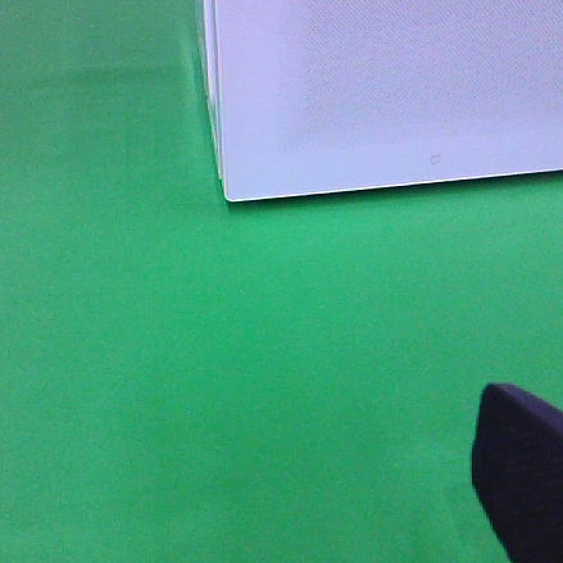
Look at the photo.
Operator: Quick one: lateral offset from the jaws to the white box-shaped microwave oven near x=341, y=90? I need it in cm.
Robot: Should be 9.8 centimetres to the right.
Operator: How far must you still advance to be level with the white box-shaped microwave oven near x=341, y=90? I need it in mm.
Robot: 410 millimetres more.
